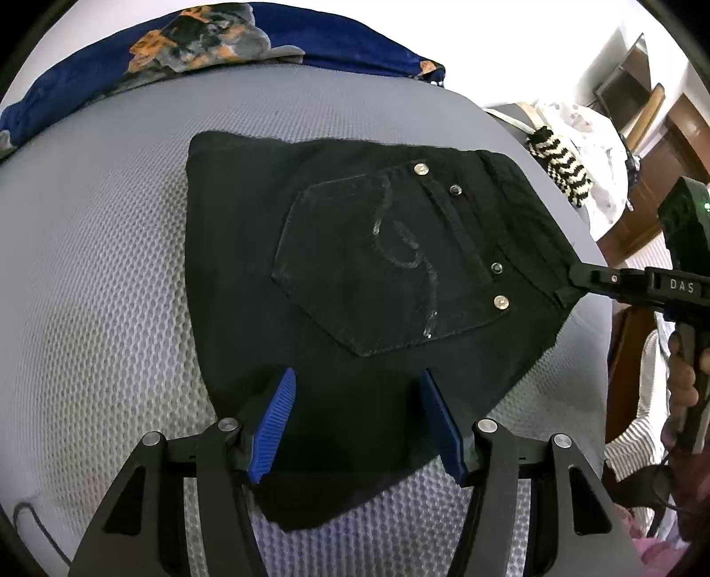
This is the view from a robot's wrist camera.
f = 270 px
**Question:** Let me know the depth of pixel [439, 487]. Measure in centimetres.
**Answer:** Close to 13.1 cm.

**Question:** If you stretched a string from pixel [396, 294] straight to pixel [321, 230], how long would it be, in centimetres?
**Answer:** About 5.5 cm, straight-line.

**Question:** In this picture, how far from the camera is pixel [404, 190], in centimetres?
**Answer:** I'd say 17.4 cm.

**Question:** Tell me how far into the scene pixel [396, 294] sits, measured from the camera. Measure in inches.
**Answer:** I'd say 5.8 in.

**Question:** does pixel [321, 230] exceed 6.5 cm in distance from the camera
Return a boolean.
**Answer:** true

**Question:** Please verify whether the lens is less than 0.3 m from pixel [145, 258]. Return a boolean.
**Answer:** true

